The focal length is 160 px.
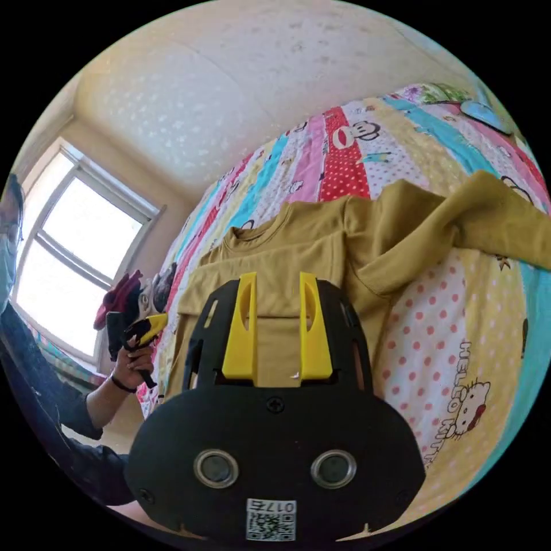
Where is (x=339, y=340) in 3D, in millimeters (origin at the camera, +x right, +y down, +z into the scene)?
(30, 29, 71)

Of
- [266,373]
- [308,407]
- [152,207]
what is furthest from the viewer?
[152,207]

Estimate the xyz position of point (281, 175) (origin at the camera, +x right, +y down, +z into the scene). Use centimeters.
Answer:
(1.7, -35.9, 47.5)

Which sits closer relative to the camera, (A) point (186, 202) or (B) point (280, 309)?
(B) point (280, 309)

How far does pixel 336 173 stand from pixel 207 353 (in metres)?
0.40

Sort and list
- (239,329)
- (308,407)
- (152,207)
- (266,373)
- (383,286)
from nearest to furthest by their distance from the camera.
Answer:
(308,407)
(239,329)
(383,286)
(266,373)
(152,207)

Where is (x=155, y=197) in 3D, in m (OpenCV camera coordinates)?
(-1.248, -0.860, 1.241)

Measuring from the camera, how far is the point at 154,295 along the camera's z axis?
623mm

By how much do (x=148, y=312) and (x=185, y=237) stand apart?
0.57 meters

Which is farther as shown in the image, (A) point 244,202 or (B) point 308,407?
(A) point 244,202

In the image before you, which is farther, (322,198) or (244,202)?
(244,202)

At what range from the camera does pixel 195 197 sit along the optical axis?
1445 mm

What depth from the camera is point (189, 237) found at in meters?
0.85

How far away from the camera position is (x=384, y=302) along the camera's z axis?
0.485 feet

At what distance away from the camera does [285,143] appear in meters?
0.62

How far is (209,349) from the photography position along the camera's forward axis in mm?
67

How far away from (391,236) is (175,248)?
1173 millimetres

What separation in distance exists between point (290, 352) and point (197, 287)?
0.968 ft

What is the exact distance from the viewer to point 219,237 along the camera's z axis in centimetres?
49.1

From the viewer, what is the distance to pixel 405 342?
0.398ft

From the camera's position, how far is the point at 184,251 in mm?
771

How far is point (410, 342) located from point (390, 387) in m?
0.05

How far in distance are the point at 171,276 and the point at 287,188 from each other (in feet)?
2.13
